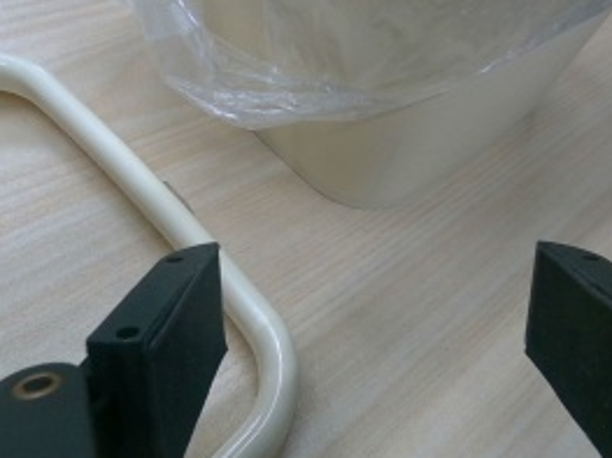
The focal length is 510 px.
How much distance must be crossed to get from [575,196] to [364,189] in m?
0.099

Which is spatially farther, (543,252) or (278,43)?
(278,43)

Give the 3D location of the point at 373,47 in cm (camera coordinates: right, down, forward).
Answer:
(1.9, -4.9, 13.7)

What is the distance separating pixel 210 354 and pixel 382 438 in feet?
0.219

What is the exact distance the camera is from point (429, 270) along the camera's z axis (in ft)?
0.558

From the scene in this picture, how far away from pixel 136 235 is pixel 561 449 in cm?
14.3

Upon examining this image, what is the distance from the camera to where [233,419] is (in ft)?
0.430

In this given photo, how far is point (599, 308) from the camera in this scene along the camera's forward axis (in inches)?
2.92

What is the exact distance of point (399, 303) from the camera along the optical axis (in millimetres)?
161

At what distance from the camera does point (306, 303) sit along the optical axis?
15.4 cm

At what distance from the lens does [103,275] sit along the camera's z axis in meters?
0.148

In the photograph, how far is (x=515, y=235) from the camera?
7.35 inches

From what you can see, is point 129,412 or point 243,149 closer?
point 129,412

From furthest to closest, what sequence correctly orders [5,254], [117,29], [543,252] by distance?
[117,29], [5,254], [543,252]

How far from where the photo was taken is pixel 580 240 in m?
0.192

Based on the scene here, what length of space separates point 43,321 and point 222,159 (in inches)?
3.05

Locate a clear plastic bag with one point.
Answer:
(333, 66)

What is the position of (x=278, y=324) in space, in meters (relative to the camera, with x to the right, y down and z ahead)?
(-0.007, 0.026, 0.139)
